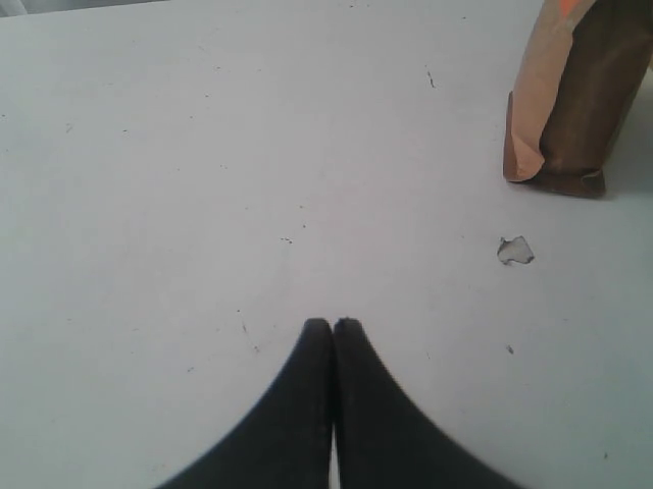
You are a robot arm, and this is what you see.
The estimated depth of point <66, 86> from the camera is 484 millimeters.
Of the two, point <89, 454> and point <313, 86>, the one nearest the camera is point <89, 454>.
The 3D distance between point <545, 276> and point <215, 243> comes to 195 millimeters.
